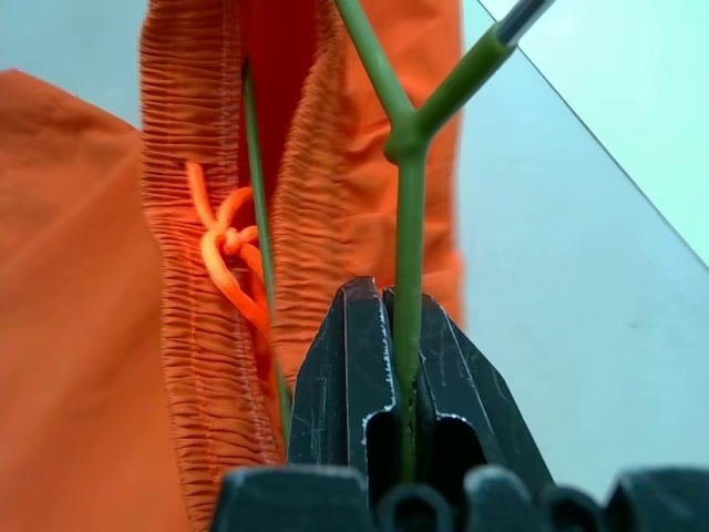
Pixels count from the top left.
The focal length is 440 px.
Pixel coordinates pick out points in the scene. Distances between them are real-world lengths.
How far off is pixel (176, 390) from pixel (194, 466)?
1.9 centimetres
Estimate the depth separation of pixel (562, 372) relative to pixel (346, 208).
11.9 centimetres
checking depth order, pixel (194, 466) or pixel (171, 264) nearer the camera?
pixel (194, 466)
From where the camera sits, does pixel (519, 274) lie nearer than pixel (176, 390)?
no
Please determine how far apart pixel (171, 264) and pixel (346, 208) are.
5.6 centimetres
